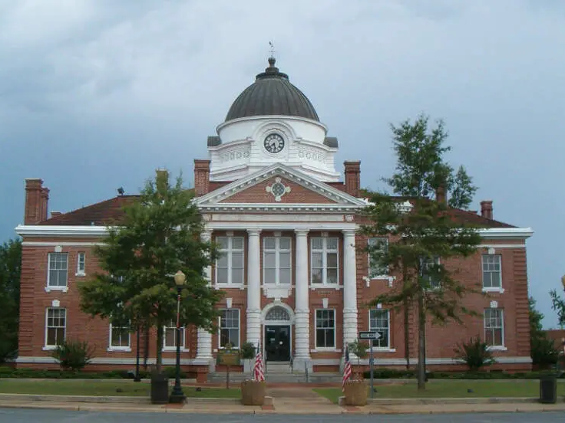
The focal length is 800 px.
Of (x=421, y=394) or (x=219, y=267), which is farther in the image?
(x=219, y=267)

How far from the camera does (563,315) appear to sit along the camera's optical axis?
5249cm

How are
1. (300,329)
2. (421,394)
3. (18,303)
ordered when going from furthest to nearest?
(18,303)
(300,329)
(421,394)

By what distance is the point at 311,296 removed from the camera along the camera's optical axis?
1947 inches

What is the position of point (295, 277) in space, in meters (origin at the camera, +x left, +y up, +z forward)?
(-0.82, -4.01, 49.04)

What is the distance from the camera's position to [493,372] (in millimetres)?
47591

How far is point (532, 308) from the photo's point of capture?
252 feet

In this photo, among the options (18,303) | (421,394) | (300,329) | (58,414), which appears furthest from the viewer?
(18,303)

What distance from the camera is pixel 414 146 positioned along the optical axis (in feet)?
115

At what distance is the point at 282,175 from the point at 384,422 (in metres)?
28.6

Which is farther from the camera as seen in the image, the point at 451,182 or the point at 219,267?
the point at 219,267

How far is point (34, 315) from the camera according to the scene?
4948 cm

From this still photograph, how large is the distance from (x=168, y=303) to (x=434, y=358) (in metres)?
22.3

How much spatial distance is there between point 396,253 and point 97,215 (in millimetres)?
24821

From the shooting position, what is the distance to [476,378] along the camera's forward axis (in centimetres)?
4235

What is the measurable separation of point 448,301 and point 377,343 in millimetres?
14941

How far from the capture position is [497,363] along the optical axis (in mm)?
49379

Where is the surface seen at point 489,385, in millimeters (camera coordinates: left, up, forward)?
(-9468, -7993, 36780)

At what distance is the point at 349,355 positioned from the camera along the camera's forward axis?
47353mm

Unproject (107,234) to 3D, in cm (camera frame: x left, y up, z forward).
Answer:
(1054, -141, 4806)

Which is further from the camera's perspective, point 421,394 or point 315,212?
point 315,212

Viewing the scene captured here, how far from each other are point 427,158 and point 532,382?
13.0 m

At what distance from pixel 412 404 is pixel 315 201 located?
22298 millimetres
